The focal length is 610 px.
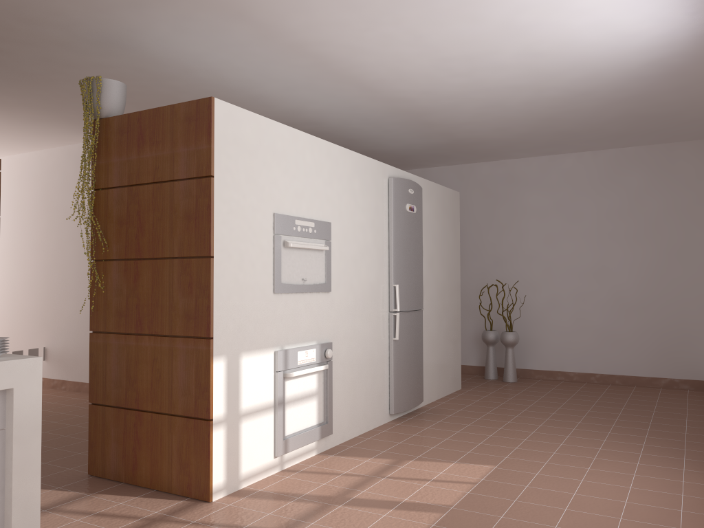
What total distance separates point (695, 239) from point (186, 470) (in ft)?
17.7

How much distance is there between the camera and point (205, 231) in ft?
9.94

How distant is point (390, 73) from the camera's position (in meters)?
4.16

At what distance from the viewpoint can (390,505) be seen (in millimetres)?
2925

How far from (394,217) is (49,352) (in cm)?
401

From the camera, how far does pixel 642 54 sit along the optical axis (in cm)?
383

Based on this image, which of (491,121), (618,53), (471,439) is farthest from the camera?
(491,121)

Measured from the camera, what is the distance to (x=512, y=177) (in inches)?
276

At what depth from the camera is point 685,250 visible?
6146mm

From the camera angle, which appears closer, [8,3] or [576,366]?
[8,3]

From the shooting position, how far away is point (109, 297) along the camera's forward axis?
3359mm

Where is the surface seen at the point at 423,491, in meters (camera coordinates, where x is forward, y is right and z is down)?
(3.13, 0.36, 1.17)

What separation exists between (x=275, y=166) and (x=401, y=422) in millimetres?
2294

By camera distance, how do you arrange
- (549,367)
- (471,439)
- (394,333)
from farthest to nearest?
(549,367) > (394,333) > (471,439)

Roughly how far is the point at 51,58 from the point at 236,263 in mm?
1969

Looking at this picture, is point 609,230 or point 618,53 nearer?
point 618,53

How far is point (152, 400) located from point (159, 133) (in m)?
1.40

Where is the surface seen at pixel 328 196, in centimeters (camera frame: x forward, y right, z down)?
(398, -16, -44)

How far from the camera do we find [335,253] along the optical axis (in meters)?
4.06

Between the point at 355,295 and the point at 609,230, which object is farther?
the point at 609,230

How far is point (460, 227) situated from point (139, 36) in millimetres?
4643

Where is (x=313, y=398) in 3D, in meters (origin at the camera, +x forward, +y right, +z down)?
(3.77, -0.24, 0.83)

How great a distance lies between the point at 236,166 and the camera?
3184 mm
